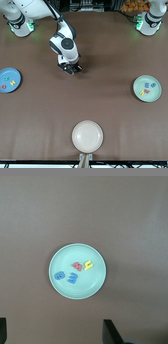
Prompt: What is the depth value of the surface at x=72, y=211?
Response: About 57.2 cm

Prompt: Find the depth of the green plate @ x=93, y=285.
Response: About 60.1 cm

Prompt: Let me know the depth of the surface at x=70, y=323.
Response: About 62.7 cm

